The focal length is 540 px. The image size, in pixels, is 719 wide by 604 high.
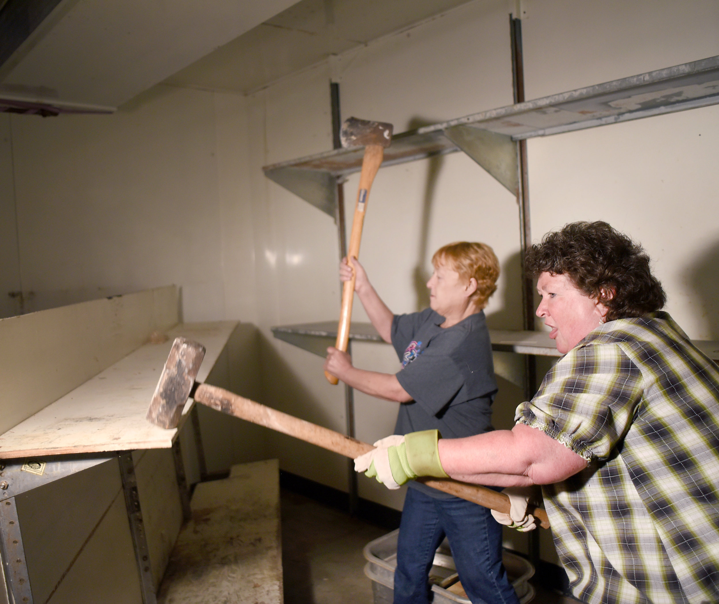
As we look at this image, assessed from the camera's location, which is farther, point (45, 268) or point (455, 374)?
point (45, 268)

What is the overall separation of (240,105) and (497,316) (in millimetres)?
2380

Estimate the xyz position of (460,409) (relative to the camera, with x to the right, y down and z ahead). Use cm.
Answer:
(32, 34, 170)

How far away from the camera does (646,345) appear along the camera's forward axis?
99 cm

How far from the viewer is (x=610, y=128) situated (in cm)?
201

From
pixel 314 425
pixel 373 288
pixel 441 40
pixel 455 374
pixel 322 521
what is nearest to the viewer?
pixel 314 425

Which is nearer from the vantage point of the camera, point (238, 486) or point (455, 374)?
point (455, 374)

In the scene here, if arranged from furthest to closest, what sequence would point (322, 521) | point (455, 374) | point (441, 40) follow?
point (322, 521)
point (441, 40)
point (455, 374)

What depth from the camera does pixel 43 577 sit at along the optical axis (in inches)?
52.1

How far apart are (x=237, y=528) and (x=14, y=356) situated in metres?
1.44

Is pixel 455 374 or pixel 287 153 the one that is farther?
pixel 287 153

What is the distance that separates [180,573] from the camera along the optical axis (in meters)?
2.12

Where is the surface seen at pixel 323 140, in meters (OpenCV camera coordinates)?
(-0.22, -0.98, 3.27)

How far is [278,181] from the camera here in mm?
2666

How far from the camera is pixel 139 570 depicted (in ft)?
5.91

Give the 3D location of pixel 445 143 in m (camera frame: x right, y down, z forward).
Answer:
(0.38, -0.70, 2.37)

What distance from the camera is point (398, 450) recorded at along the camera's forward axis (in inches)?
45.4

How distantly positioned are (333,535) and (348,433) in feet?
1.90

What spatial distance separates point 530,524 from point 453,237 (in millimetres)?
1467

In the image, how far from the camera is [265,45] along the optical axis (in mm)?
2891

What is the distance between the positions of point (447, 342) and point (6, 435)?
1.20m

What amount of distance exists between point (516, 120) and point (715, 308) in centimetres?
93

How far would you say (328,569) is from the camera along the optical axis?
2.67 m
